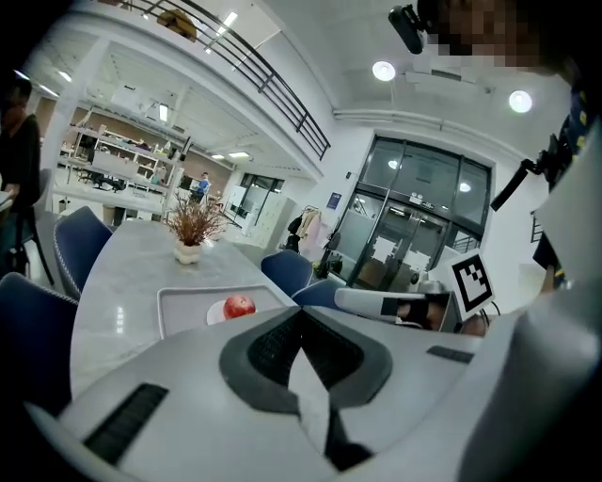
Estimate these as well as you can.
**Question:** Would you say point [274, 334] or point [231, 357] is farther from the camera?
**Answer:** Point [274, 334].

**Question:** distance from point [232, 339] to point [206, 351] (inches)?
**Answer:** ~0.6 inches.

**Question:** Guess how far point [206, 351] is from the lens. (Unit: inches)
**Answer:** ~1.9 inches.

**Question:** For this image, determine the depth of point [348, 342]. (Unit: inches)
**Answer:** ~2.5 inches.

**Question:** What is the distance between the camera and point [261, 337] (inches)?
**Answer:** ~2.6 inches.

